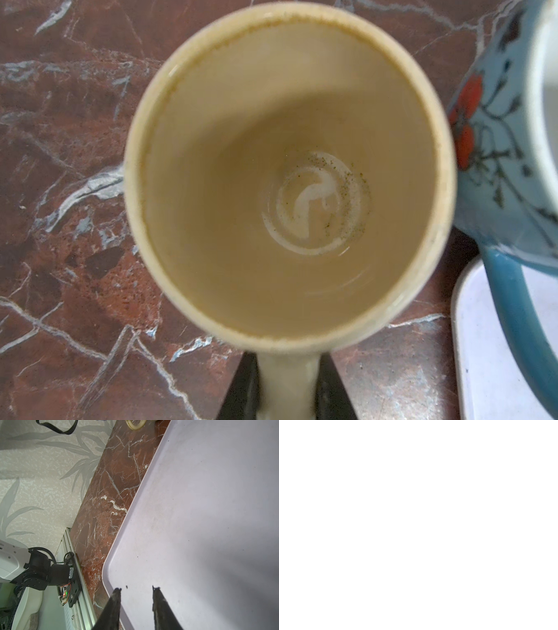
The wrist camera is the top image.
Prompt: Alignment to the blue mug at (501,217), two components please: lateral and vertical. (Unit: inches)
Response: Right 2 in; up 2 in

